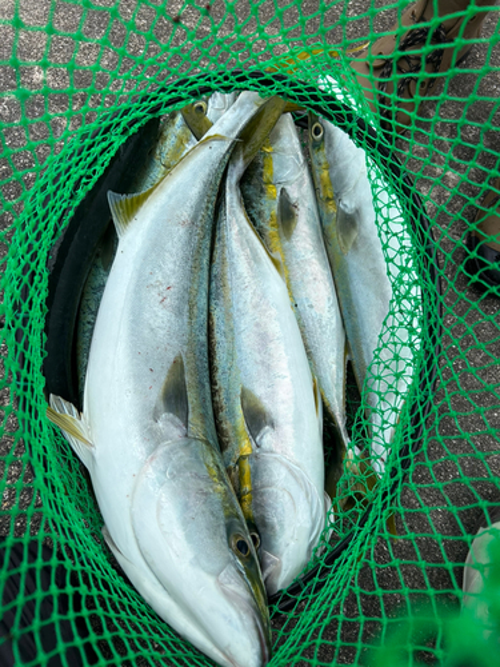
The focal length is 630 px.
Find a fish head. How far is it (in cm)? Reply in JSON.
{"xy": [284, 518], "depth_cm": 67.4}
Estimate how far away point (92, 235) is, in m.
0.761
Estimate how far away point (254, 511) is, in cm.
68.3
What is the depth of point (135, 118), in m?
0.772
